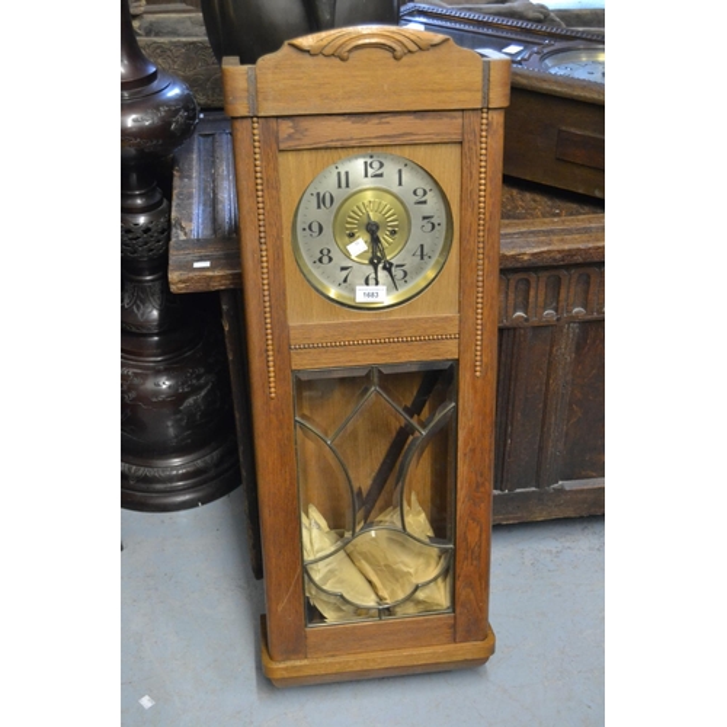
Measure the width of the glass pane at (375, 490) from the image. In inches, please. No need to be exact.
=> 8 in
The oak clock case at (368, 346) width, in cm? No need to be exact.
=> 28 cm
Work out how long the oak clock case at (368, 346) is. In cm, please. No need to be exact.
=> 77 cm
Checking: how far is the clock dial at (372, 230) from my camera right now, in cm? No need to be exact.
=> 169 cm
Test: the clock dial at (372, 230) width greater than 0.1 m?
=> yes
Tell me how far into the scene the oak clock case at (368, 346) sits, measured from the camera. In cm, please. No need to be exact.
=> 173 cm
